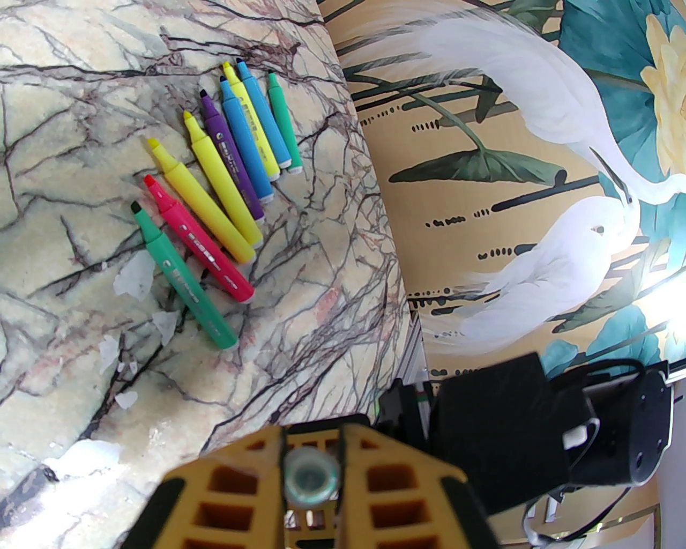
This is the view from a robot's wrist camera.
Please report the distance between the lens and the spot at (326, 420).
Approximately 154 millimetres
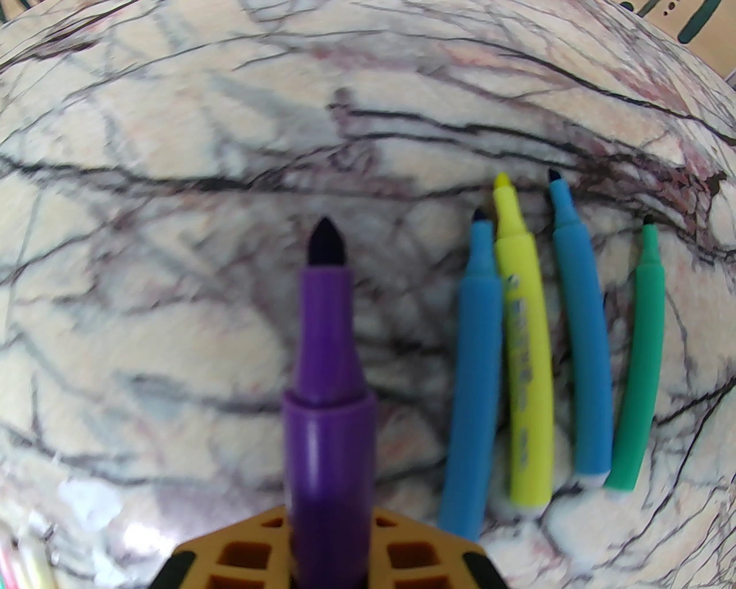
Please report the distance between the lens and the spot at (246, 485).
Approximately 119 millimetres
